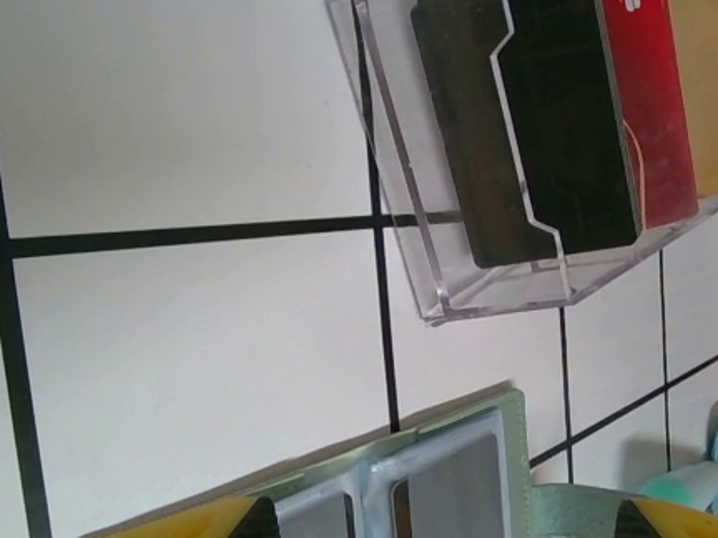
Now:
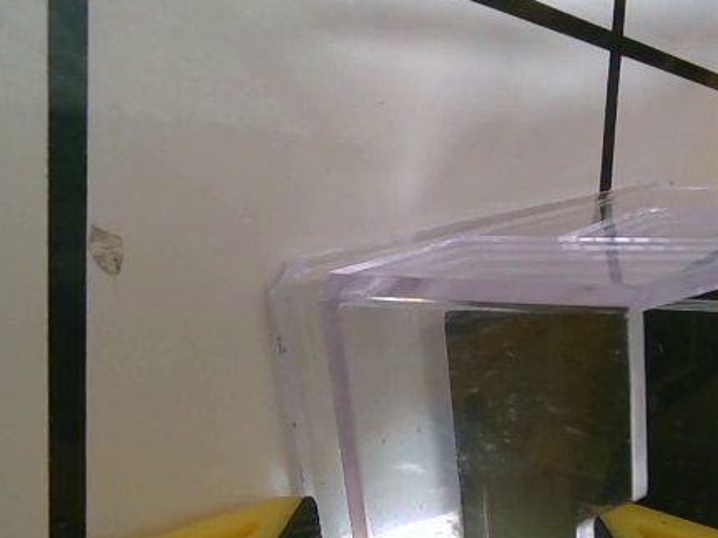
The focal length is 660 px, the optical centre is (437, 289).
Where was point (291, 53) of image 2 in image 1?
out of view
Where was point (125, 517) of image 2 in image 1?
[20, 130]
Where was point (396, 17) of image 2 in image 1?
out of view
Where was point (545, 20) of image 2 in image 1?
out of view
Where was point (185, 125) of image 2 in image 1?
out of view
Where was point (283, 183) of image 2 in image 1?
out of view
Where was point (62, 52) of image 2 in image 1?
out of view
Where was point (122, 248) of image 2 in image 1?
out of view
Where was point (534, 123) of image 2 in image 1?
out of view
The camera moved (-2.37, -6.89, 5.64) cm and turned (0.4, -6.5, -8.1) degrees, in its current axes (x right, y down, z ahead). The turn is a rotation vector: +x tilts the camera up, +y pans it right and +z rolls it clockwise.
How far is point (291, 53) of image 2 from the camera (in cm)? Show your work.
Match in image 1: out of view, so can't triangulate
Depth ≈ 8.8 cm
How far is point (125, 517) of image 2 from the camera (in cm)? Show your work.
Match in image 1: (20, 130)
Lens distortion: small
With the camera's turn undone = (20, 130) rotated by (-0.4, 6.5, 8.1) degrees = (143, 96)
Disparity in y = 96 - 517 = -421 px
Pixels from centre = 96 - 289 = -193 px
Depth = (focal length · move down - pixels from centre · move ahead) / disparity = (660 · (-6.89) - (-193) · 5.64) / (-421) = (-4547.4 - (-1088.52)) / (-421) = -3458.88 / (-421) = 8.2 cm
